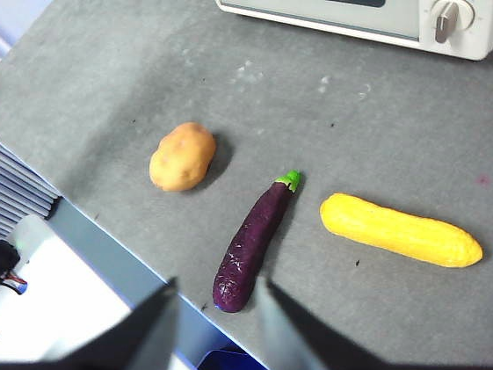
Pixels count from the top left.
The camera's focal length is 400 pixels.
(1) In the direction the gripper is pointing, how far off is the bumpy yellow vegetable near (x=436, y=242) in mm? Leave out the unit.
Solution: 174
(2) Quick sanity check: is the potato near (x=180, y=162) closer than 700 mm to the end effector tips?
Solution: yes
(3) Give the lateral move that would center the gripper on the bumpy yellow vegetable. Give it in mm. Leave out the unit. Positive means right.
Solution: 175
